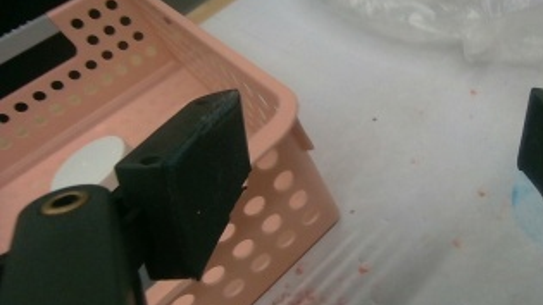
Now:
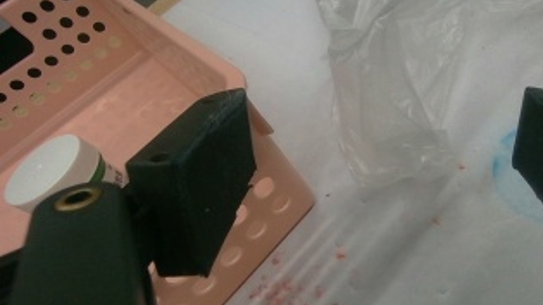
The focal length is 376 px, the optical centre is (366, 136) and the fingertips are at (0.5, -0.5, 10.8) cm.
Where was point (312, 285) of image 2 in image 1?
[335, 296]
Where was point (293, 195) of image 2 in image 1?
[321, 209]
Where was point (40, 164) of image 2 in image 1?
[85, 162]
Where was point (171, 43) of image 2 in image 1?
[209, 52]
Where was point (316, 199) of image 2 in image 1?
[341, 214]
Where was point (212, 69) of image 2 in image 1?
[253, 80]
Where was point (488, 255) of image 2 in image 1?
[506, 280]
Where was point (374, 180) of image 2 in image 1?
[398, 200]
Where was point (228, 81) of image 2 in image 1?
[278, 97]
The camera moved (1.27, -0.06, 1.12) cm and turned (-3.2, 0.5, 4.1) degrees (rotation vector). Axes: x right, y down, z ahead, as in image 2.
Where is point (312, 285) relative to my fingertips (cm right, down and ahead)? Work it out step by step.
Match in image 1: (335, 296)
Lens distortion: small
Corrected for the turn = (335, 296) rotated by (3.2, -0.5, -4.1) degrees = (343, 274)
Disparity in x = 343 - 312 = 31 px
Pixels from centre = 343 - 366 = -23 px
Depth = (focal length · move right - pixels from centre · move ahead) / disparity = (376 · 1.27 - (-23) · 1.12) / 31 = (477.52 - (-25.76)) / 31 = 503.28 / 31 = 16.2 cm
Right of the camera = (x - centre x) · depth / focal length = (312 - 366) · 16.2 / 376 = -2.3 cm
Down from the camera = (y - centre y) · depth / focal length = (285 - 136) · 16.2 / 376 = 6.4 cm
Offset = (right, down, depth) - fingertips = (-2.3, 6.4, 16.2) - (0.5, -0.5, 10.8) = (-2.8, 6.9, 5.4) cm
Between the fingers? no
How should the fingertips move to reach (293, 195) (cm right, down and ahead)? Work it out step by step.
Match in image 1: (321, 209)
Lens distortion: small
Corrected for the turn = (321, 209) rotated by (3.2, -0.5, -4.1) degrees = (323, 191)
Disparity in x = 323 - 293 = 30 px
Pixels from centre = 323 - 366 = -43 px
Depth = (focal length · move right - pixels from centre · move ahead) / disparity = (376 · 1.27 - (-43) · 1.12) / 30 = (477.52 - (-48.16)) / 30 = 525.68 / 30 = 17.5 cm
Right of the camera = (x - centre x) · depth / focal length = (293 - 366) · 17.5 / 376 = -3.4 cm
Down from the camera = (y - centre y) · depth / focal length = (195 - 136) · 17.5 / 376 = 2.7 cm
Offset = (right, down, depth) - fingertips = (-3.4, 2.7, 17.5) - (0.5, -0.5, 10.8) = (-3.9, 3.2, 6.7) cm
Between the fingers? no
